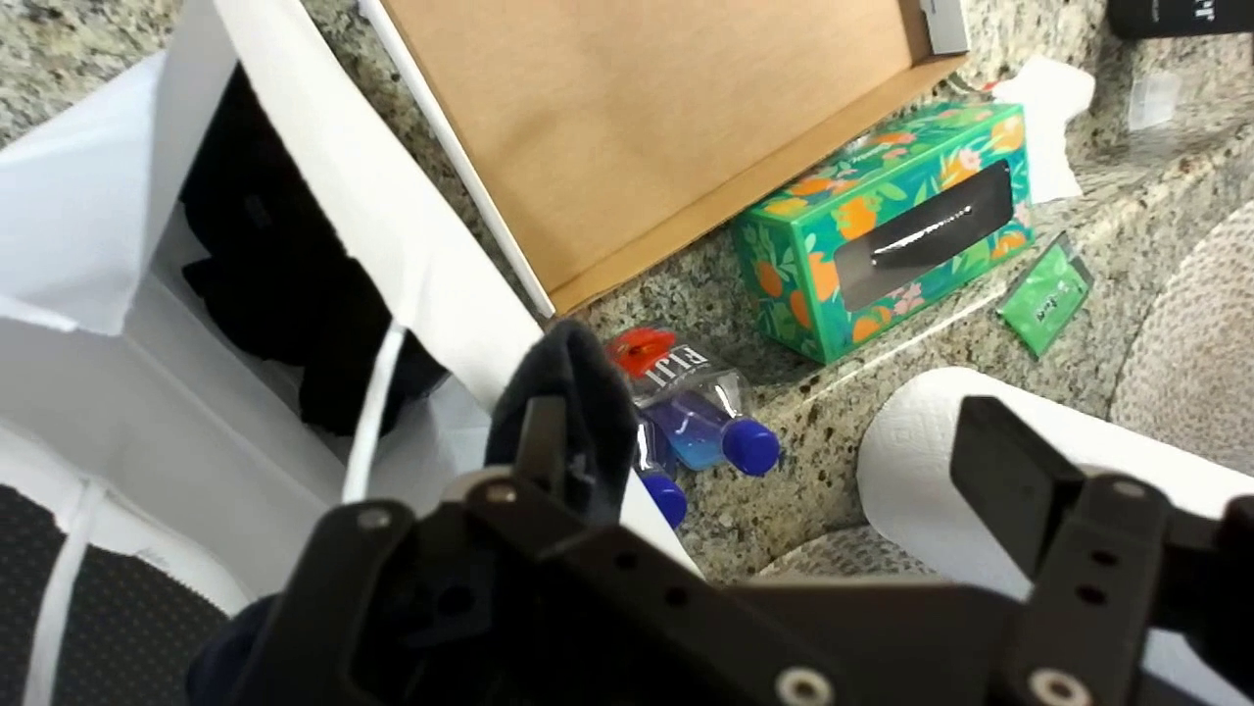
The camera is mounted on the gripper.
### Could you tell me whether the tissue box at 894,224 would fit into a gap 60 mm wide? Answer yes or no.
no

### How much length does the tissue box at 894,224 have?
It comes to about 237 mm.

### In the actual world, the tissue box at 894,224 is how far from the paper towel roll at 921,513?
About 210 mm apart.

